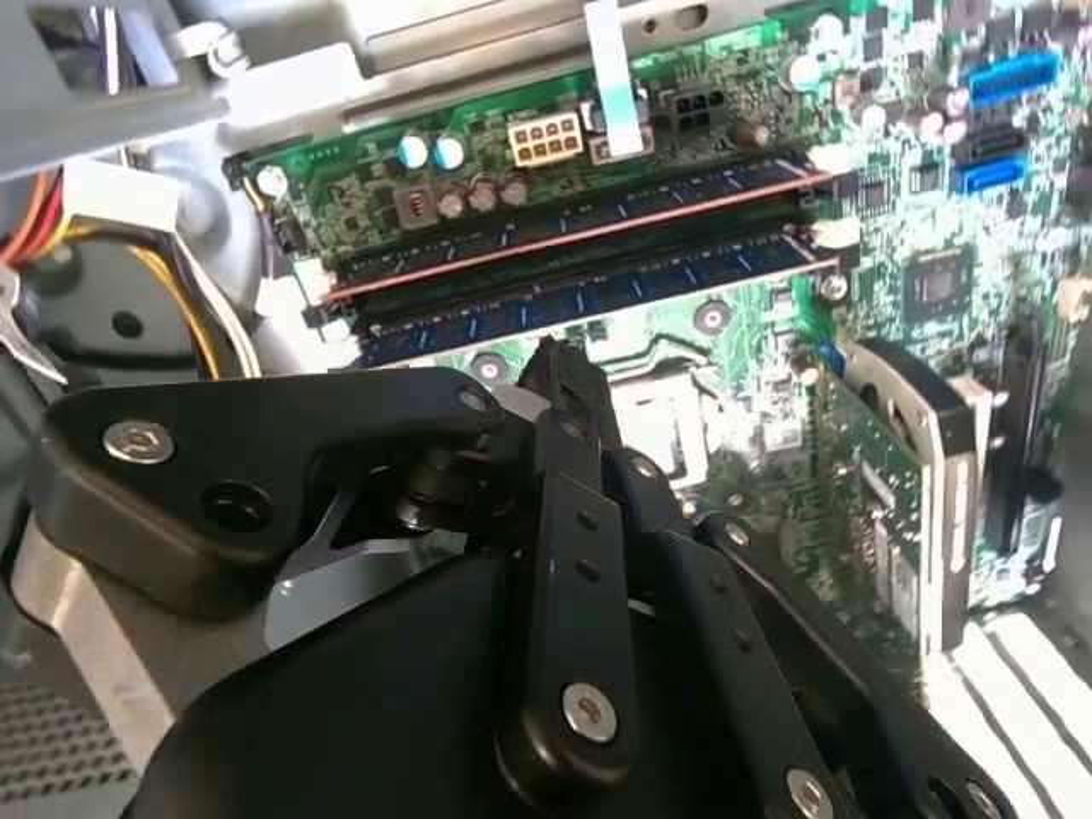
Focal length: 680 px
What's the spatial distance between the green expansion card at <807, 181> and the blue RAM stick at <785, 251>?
Roughly 0.8 in.
